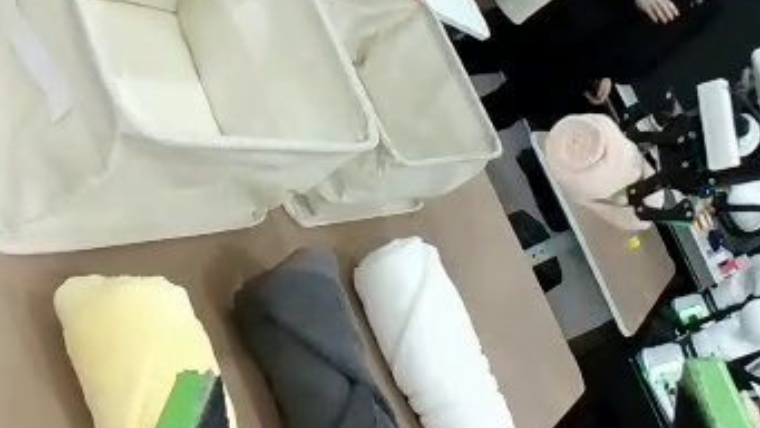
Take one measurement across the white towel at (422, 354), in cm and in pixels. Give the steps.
Physical span ≈ 8.0 cm
Endpoints: (392, 369), (473, 331)
Span in pixels = √((473 − 392)² + (369 − 331)²) = 89 px
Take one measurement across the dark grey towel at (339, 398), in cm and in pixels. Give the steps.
Physical span ≈ 6.8 cm
Endpoints: (283, 421), (374, 384)
Span in pixels = √((374 − 283)² + (421 − 384)²) = 98 px
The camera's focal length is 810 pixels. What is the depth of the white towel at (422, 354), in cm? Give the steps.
Depth = focal length × physical span / span in pixels = 810 × 8.0 / 89 = 72.8 cm
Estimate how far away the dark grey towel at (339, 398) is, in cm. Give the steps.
Depth = focal length × physical span / span in pixels = 810 × 6.8 / 98 = 56.2 cm
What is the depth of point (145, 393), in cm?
39.2
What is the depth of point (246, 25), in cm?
65.0
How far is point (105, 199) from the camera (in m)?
0.426
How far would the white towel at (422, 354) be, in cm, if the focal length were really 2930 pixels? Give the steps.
Depth = focal length × physical span / span in pixels = 2930 × 8.0 / 89 = 263.4 cm
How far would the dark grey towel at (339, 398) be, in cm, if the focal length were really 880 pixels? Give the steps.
Depth = focal length × physical span / span in pixels = 880 × 6.8 / 98 = 61.1 cm
